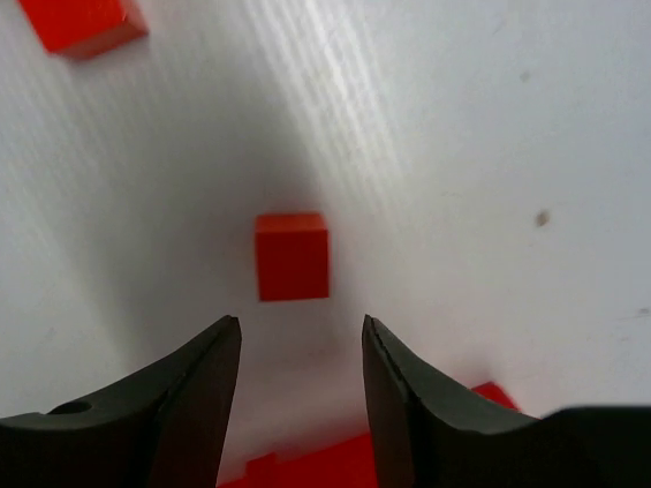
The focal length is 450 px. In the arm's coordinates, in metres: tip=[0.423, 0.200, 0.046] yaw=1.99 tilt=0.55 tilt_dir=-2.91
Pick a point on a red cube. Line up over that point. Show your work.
Red cube: at (292, 256)
Spot straight below the gripper: (294, 289)
Gap right in the image ≈ -0.002 m
Gap up in the image ≈ 0.022 m
Image right, in the arm's axes = (cos(yaw), sin(yaw)) = (cos(1.99), sin(1.99)) = (-0.407, 0.913)
Image up, in the arm's axes = (-sin(yaw), cos(yaw)) = (-0.913, -0.407)
Move = gap right × image right + gap up × image up = -0.002 × (-0.407, 0.913) + 0.022 × (-0.913, -0.407) = (-0.019, -0.011) m
Target = tip + move = (0.423, 0.200) + (-0.019, -0.011) = (0.404, 0.189) m
Length of the move = √((-0.019)² + (-0.011)²) = 0.022 m
Already lined up (within 0.02 m)? 0.022 ≥ 0.02, so no
